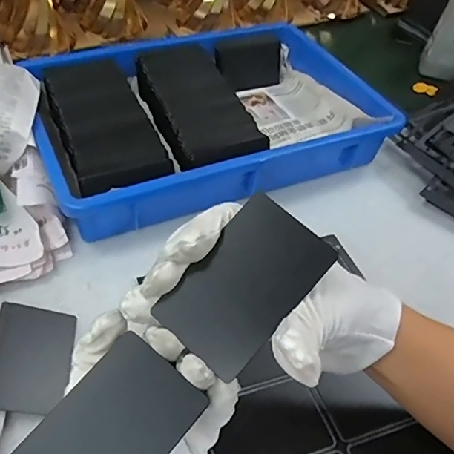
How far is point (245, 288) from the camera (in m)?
0.234
